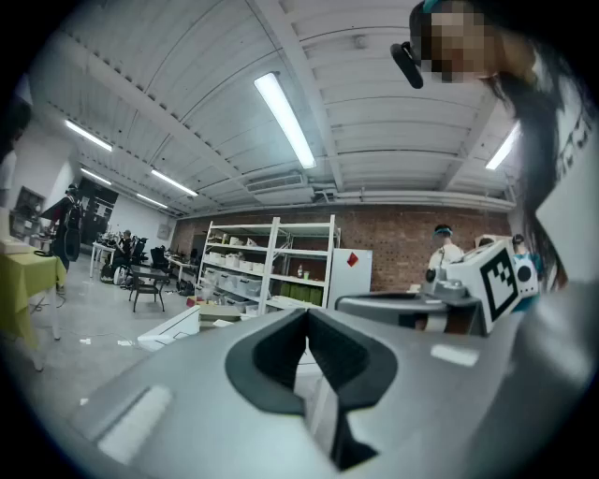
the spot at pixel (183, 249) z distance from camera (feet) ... 14.8
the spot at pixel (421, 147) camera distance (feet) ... 4.6
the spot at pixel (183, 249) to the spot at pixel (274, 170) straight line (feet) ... 15.7
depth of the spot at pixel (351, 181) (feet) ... 8.3
